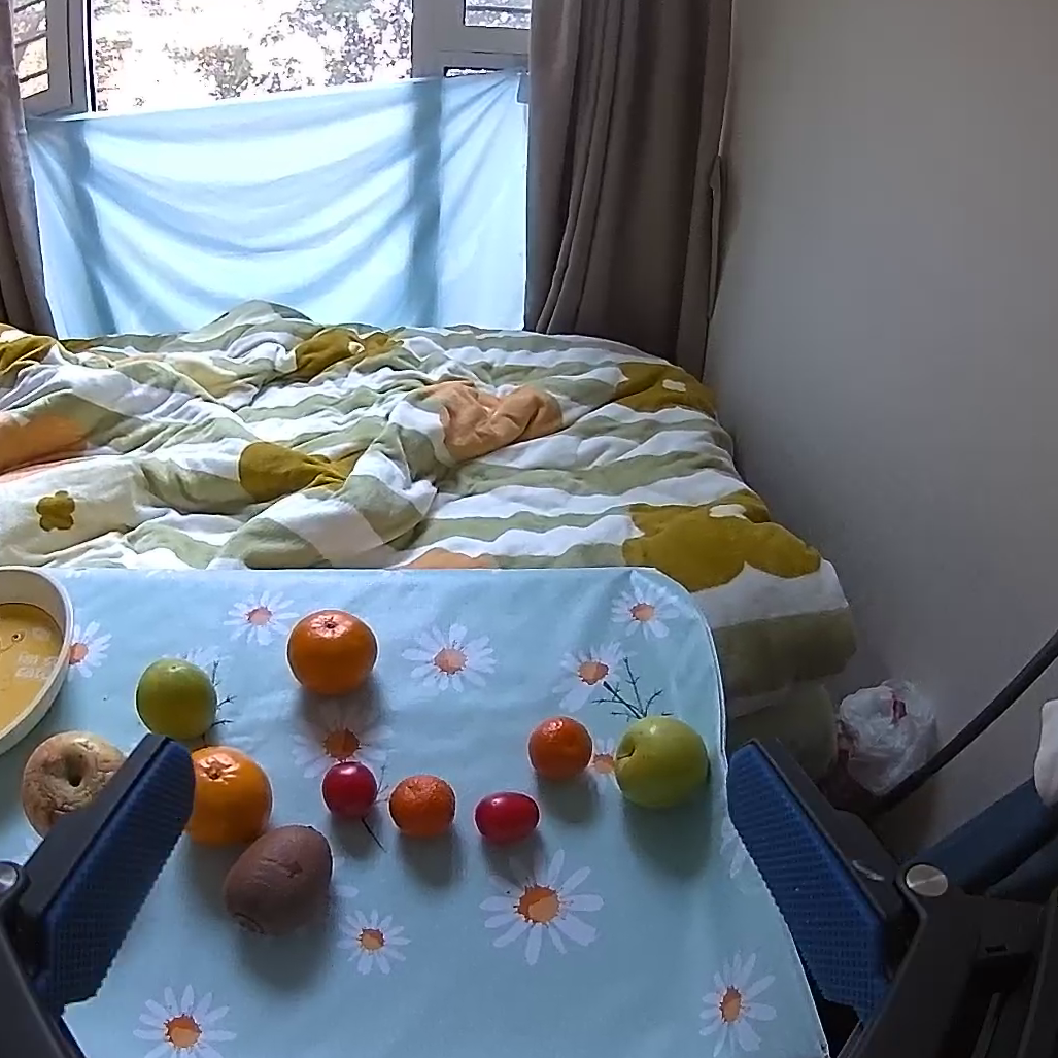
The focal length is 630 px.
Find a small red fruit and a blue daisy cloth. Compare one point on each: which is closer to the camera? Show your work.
Small red fruit: at (504, 816), depth ~ 32.2 cm
Blue daisy cloth: at (595, 979), depth ~ 26.8 cm
Depths: 26.8 < 32.2
Answer: blue daisy cloth
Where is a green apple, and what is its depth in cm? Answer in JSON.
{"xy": [658, 755], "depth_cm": 32.3}
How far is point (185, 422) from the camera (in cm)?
97.6
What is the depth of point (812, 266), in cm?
86.5
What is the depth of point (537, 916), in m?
0.297
